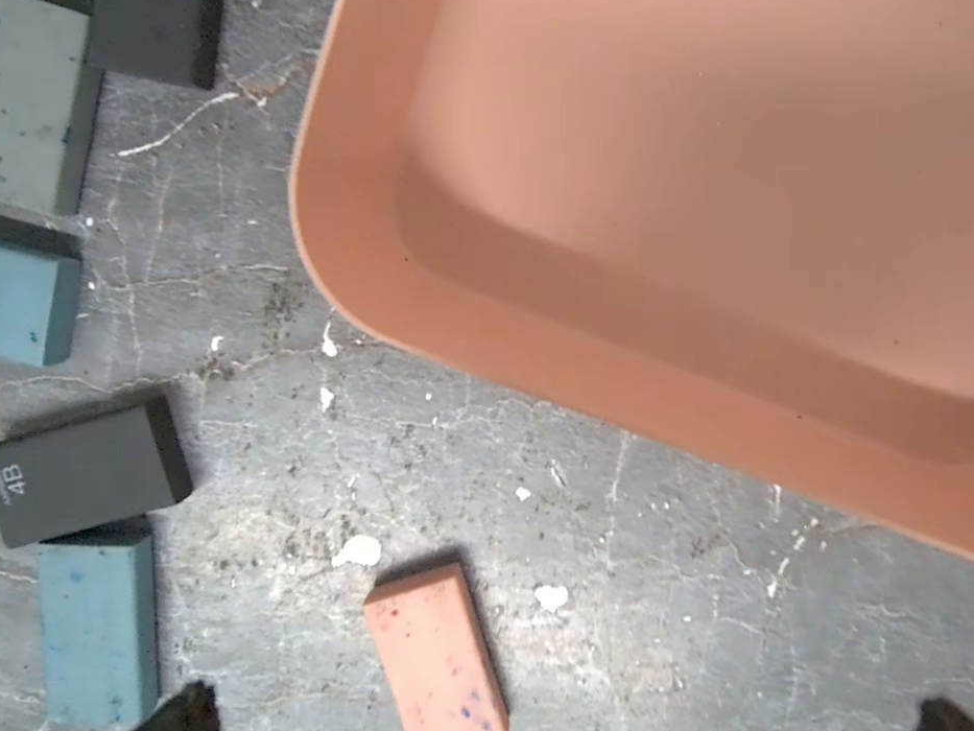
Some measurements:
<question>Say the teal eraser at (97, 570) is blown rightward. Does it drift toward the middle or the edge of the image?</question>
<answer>the middle</answer>
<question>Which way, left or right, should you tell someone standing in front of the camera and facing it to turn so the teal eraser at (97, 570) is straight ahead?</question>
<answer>right</answer>
